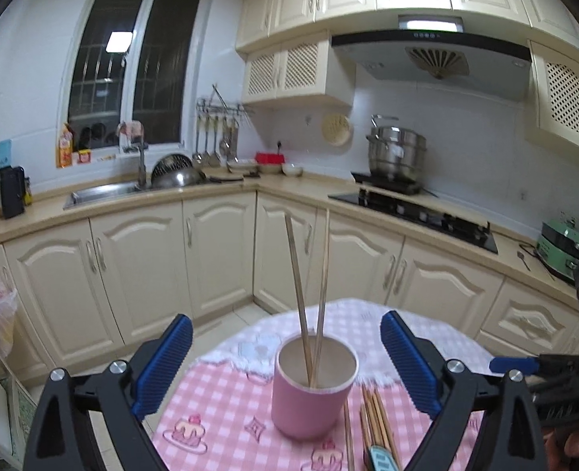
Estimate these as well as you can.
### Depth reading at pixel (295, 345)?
roughly 23 cm

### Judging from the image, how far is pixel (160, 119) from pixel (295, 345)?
roughly 169 cm

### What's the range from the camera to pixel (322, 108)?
roughly 155 cm

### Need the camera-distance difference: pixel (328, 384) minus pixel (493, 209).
roughly -73 cm

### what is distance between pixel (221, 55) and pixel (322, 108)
roughly 85 cm

